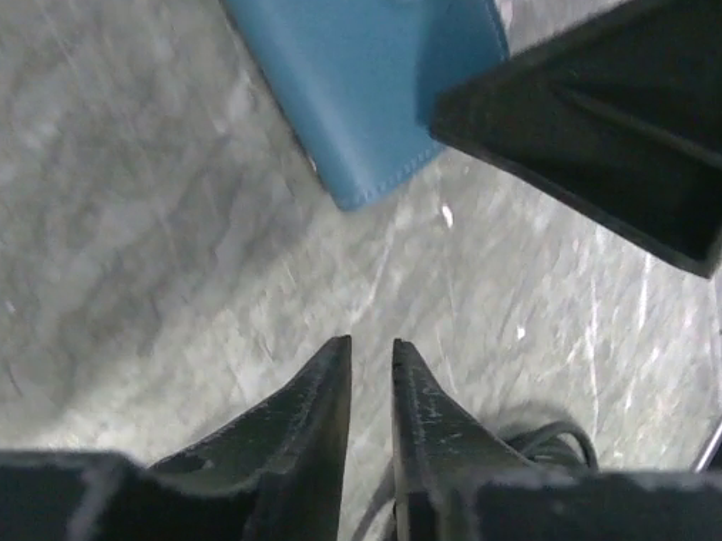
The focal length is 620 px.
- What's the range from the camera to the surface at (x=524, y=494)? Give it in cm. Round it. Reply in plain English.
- The range from the camera to the surface at (x=524, y=494) is 3 centimetres.
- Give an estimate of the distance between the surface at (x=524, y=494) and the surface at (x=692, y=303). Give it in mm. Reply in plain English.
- Going straight from the surface at (x=524, y=494) to the surface at (x=692, y=303) covers 359 millimetres.
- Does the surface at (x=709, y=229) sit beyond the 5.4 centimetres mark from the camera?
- Yes
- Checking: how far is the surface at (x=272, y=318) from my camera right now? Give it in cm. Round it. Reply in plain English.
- From where the picture was taken, the surface at (x=272, y=318) is about 18 centimetres away.
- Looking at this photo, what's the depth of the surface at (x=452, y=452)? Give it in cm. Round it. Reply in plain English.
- Along the camera's viewing axis, the surface at (x=452, y=452) is 8 centimetres out.
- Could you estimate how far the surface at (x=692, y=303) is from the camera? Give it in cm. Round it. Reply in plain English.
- Relative to the camera, the surface at (x=692, y=303) sits at a depth of 34 centimetres.
